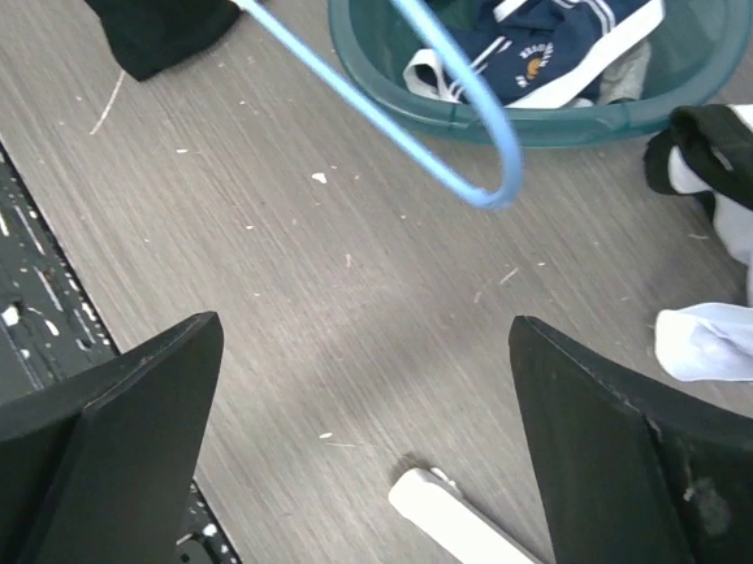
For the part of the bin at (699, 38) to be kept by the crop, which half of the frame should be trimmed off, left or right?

left

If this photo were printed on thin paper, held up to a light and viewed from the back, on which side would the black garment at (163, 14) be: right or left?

right

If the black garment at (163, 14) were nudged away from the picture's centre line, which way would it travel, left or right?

left

